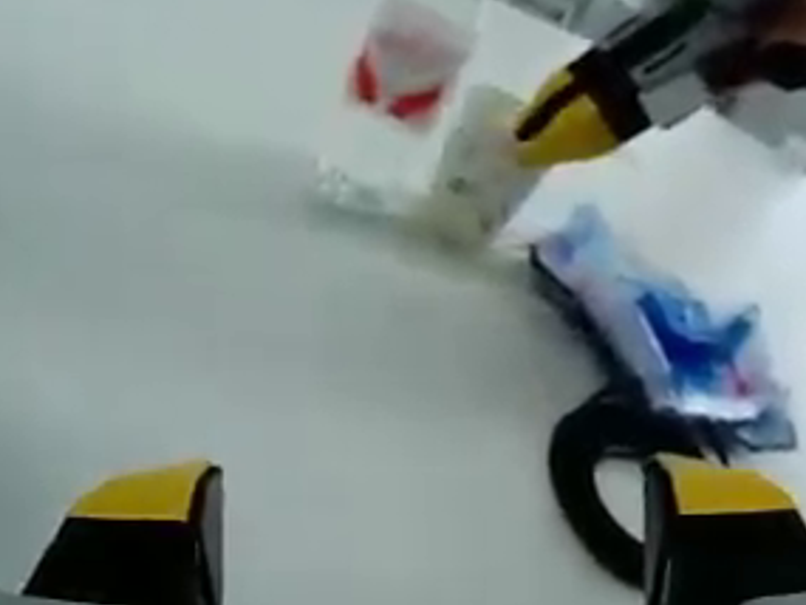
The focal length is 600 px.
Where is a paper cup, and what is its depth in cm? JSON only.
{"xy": [482, 185], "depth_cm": 33.7}
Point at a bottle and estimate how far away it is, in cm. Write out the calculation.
Location: (419, 40)
Edge pixels: (363, 40), (459, 75)
Apparent size = sqrt((459 - 363)^2 + (75 - 40)^2) = 102 px
Physical size: about 5.2 cm
Depth = focal length * physical size / apparent size = 600 * 5.2 / 102 = 30.6 cm
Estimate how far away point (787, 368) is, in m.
0.436
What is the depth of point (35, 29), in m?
0.345
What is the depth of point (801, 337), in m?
0.506
